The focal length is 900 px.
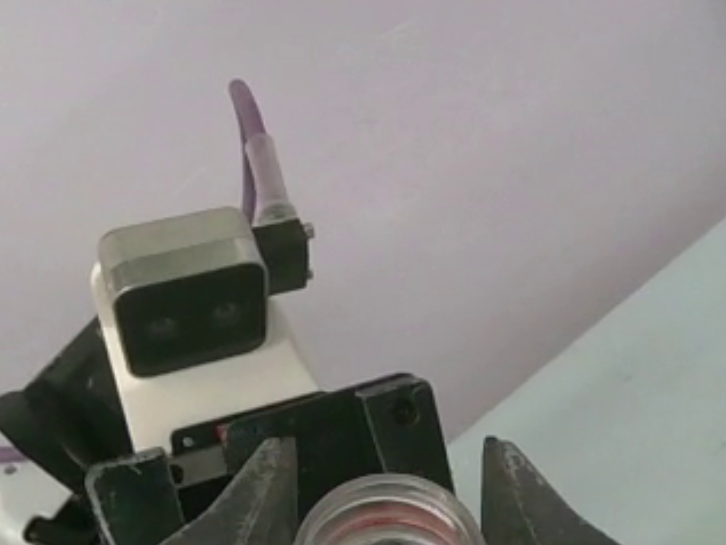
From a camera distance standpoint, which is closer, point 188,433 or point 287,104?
point 188,433

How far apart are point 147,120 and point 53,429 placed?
48.8 centimetres

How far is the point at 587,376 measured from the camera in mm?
809

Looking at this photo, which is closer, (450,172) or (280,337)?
(280,337)

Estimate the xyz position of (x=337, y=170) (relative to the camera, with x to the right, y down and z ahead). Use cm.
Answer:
(-2.2, -9.1, 82.6)

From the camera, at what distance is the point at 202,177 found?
2.575ft

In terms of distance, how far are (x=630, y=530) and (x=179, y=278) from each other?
0.48 m

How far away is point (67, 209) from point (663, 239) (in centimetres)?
59.6

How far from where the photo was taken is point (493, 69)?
85.6 centimetres

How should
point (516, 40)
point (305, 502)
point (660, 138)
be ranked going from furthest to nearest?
point (660, 138) > point (516, 40) > point (305, 502)

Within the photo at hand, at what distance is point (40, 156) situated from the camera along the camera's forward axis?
742mm

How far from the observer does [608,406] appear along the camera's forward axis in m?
0.76

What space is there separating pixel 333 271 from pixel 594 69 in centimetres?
32.5

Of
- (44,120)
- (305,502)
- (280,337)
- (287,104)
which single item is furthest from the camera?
(287,104)

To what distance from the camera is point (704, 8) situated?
3.001ft

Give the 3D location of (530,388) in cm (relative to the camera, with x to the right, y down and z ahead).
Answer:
(16.1, 11.2, 85.2)

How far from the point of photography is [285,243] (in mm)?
265

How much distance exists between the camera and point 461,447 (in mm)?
837

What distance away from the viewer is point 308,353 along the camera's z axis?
848 millimetres

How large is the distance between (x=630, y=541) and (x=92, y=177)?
51.2cm

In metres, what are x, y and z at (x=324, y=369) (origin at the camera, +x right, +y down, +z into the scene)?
(-0.037, 0.094, 0.856)

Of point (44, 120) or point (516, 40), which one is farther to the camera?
point (516, 40)
